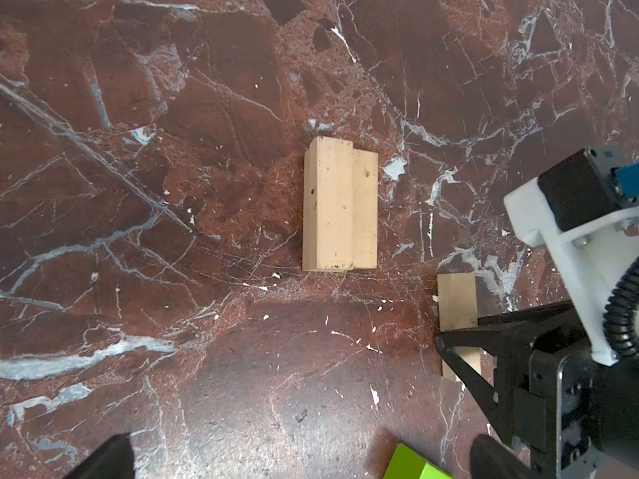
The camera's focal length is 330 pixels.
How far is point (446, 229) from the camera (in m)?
0.268
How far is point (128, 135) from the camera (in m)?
0.191
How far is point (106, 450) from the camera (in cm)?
8.6
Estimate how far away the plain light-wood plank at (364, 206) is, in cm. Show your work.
True span ≈ 7.5 cm
Opposite edges: (364, 268), (365, 151)
Span in the image = sqrt((365 - 364)^2 + (268 - 151)^2) = 117 px
Depth = focal length * true span / span in the image = 330 * 7.5 / 117 = 21.2 cm
